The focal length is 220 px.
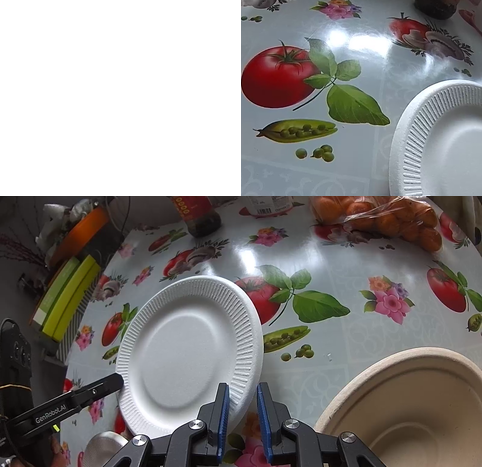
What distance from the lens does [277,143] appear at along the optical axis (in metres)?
0.135

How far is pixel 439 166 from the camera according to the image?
0.139m

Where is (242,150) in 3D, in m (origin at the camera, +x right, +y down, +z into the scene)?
(-0.082, 0.030, 0.127)

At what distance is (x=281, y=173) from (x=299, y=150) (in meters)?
0.019

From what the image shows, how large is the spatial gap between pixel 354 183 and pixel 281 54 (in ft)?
0.420

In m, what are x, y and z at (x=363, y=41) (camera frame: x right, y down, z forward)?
(0.000, -0.059, 0.217)

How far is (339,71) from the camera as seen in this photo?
18.4cm

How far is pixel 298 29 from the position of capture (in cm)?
20.8

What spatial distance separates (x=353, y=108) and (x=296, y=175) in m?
0.066

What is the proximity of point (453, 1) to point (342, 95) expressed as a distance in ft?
0.748

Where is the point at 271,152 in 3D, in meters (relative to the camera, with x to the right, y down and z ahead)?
(-0.061, 0.033, 0.131)

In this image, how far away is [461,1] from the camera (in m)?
0.392

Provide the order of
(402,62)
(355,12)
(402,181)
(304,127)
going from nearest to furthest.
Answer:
(402,181) → (304,127) → (402,62) → (355,12)

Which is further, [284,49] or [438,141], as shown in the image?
[284,49]

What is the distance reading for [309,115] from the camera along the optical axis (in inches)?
6.04

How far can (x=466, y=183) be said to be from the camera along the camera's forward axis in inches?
5.35

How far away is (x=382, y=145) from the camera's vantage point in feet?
0.495

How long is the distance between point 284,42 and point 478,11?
314 mm

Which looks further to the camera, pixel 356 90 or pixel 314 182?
pixel 356 90

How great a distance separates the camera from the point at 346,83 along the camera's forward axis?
17.8 centimetres

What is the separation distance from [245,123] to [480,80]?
246 millimetres

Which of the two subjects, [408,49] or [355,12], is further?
[355,12]

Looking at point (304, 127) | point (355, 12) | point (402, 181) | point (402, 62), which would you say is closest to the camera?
point (402, 181)
